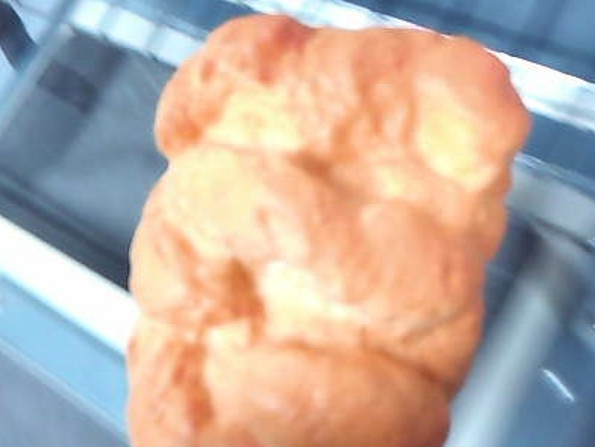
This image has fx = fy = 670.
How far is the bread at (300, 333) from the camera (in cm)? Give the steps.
Physical size ~ 4.5 cm
Edge pixels: (134, 302), (470, 366)
Apparent size = sqrt((470 - 134)**2 + (366 - 302)**2) = 342 px
Depth = focal length * physical size / apparent size = 670 * 4.5 / 342 = 8.8 cm
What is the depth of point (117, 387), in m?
0.25
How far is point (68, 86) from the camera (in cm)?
34.4
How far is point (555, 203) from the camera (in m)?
0.24
